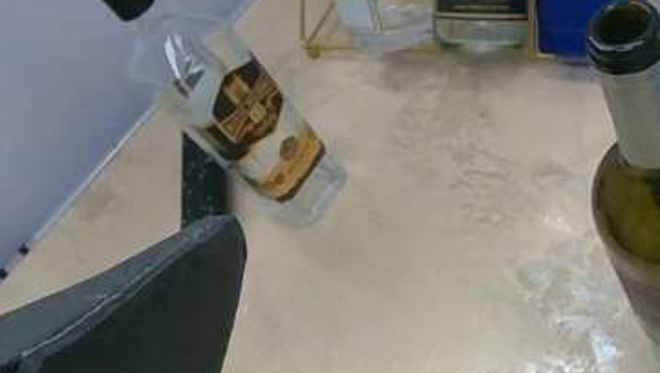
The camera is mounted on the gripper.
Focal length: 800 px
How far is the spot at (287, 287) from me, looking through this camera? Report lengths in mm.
662 mm
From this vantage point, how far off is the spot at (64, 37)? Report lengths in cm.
87.0 cm
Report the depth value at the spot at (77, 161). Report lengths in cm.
92.4 cm
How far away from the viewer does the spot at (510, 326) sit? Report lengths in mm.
542 mm
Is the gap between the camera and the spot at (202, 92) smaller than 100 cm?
yes
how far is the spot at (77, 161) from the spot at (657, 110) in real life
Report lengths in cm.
75.7 cm
